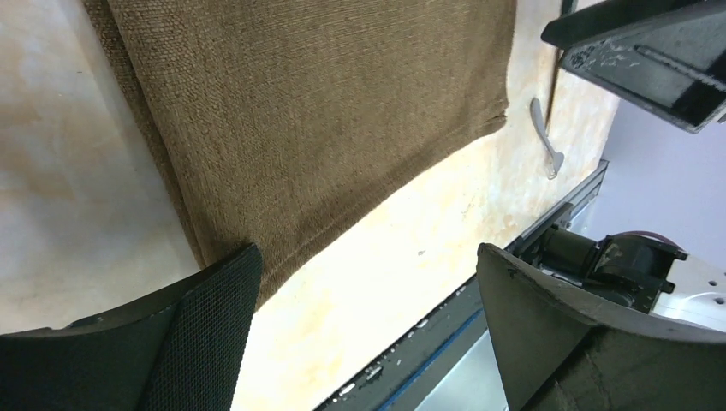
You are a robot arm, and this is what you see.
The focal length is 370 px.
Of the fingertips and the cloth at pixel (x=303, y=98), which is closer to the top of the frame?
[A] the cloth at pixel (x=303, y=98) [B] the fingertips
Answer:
A
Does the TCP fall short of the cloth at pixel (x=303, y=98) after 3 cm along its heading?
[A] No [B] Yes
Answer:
B
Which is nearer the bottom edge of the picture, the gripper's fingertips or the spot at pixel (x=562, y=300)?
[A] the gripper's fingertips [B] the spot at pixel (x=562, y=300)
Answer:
B
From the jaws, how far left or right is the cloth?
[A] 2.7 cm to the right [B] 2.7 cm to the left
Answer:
B
